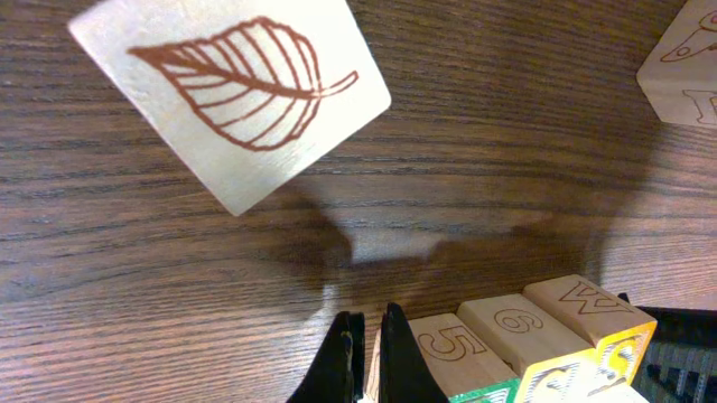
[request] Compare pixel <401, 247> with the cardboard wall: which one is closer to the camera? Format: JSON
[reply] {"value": null}
[request] What distance is there between pixel <562, 150> and pixel <341, 324>, in inches? Format: JSON
[reply] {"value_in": 3.7}
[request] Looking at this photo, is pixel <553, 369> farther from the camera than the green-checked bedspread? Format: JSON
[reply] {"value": null}
[request] Who's farther from the camera here, the leaf drawing or pixel <263, 236>? Format: JSON
[reply] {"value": "pixel <263, 236>"}
